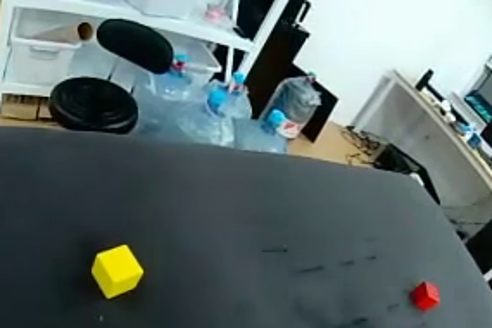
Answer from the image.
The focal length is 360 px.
<question>Looking at this photo, which side of the red cube located at (x=425, y=297) holds the yellow cube located at (x=118, y=271), right or left?
[A] right
[B] left</question>
<answer>B</answer>
<question>In image pixel coordinates, with x growing rightward, does the yellow cube located at (x=118, y=271) have a smaller x value than the red cube located at (x=425, y=297)?
[A] yes
[B] no</question>
<answer>A</answer>
<question>Does `assert z(the yellow cube located at (x=118, y=271)) <= z(the red cube located at (x=425, y=297))` pass, with z the distance along the camera's optical axis?
[A] no
[B] yes</question>
<answer>B</answer>
<question>If a grayscale depth render shows close things white and distant things black, which would be whiter, the red cube located at (x=425, y=297) or the yellow cube located at (x=118, y=271)?
[A] the red cube
[B] the yellow cube</question>
<answer>B</answer>
